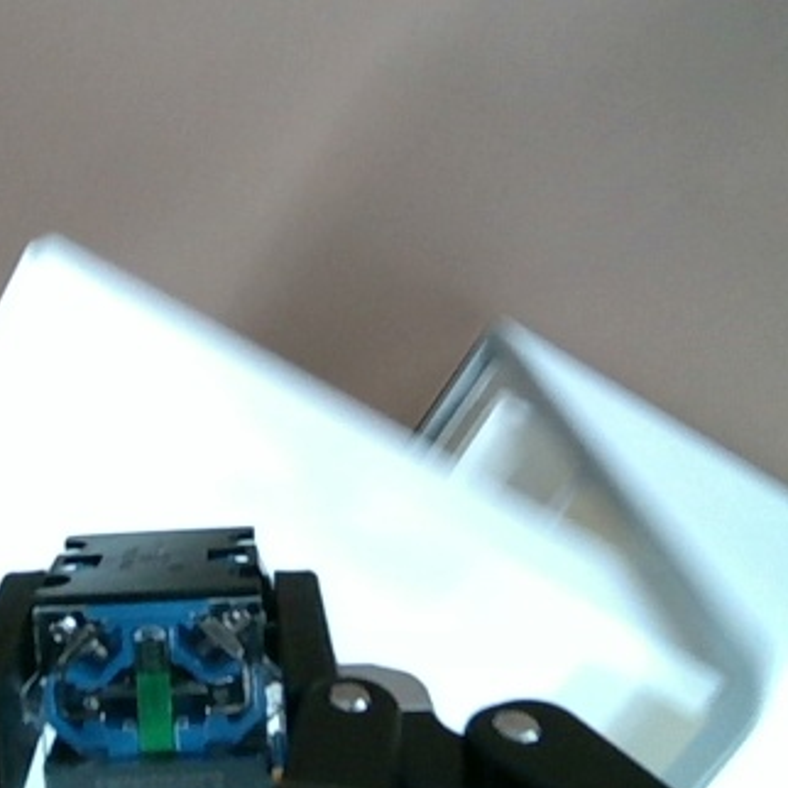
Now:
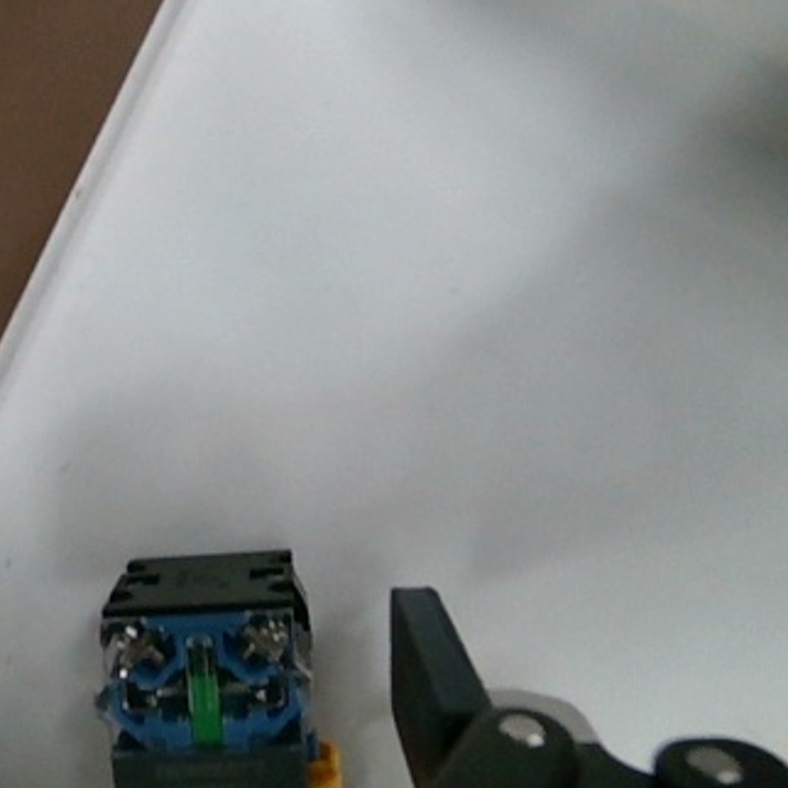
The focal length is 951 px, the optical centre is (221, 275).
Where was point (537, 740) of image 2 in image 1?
on the gripper
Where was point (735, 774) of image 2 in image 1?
on the gripper
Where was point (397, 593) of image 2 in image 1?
on the gripper
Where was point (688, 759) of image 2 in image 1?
on the gripper
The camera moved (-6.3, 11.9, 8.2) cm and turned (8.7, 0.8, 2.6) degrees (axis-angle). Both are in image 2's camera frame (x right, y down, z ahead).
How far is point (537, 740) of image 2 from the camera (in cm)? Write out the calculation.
In image 1: it moves with the camera, so can't triangulate
Depth ≈ 10.7 cm
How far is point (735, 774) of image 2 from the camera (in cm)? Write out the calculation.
In image 1: it moves with the camera, so can't triangulate
Depth ≈ 9.7 cm
